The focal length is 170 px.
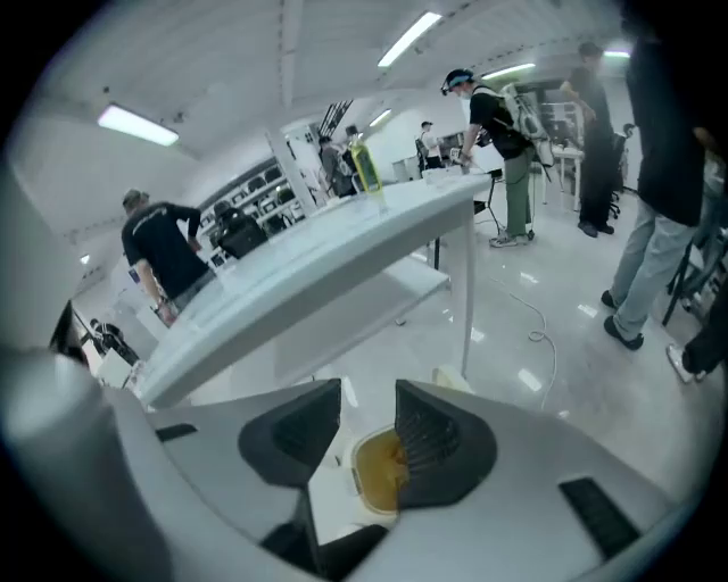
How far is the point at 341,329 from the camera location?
15.58 inches

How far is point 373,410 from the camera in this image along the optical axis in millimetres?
759

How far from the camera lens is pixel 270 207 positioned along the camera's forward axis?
2.570 m

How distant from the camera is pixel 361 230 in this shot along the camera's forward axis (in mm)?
194

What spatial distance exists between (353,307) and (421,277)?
7.67 inches

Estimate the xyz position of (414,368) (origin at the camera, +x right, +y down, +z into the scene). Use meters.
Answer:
(0.253, 0.406, 0.857)

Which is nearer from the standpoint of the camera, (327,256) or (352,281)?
(327,256)

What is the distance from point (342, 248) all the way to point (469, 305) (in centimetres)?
35.4

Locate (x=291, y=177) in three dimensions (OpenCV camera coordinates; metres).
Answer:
(-1.327, -2.031, 2.536)

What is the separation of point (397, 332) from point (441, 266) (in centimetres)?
74.7

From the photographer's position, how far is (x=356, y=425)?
724 mm

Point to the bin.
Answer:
(375, 476)

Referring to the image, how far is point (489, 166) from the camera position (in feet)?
9.503

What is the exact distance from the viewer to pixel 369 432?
681 mm

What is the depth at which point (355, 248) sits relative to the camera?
0.183 meters

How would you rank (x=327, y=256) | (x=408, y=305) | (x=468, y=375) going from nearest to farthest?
1. (x=327, y=256)
2. (x=408, y=305)
3. (x=468, y=375)

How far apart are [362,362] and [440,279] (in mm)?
783

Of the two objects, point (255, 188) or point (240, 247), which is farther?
point (255, 188)
